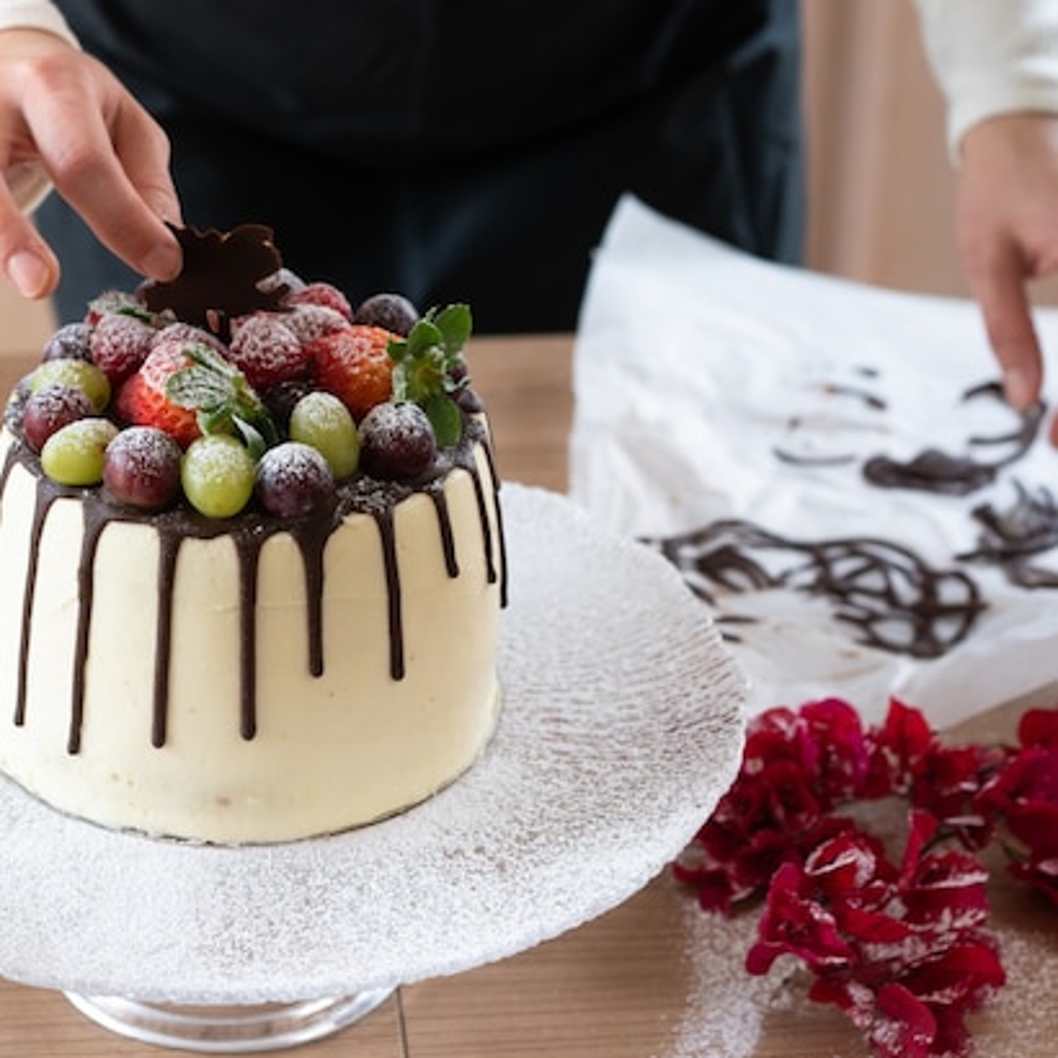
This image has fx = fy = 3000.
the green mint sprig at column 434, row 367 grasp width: 2.2 cm
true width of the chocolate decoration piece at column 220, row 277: 4.7 cm
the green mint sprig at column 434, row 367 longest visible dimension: 4.1 cm
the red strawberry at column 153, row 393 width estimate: 3.1 cm
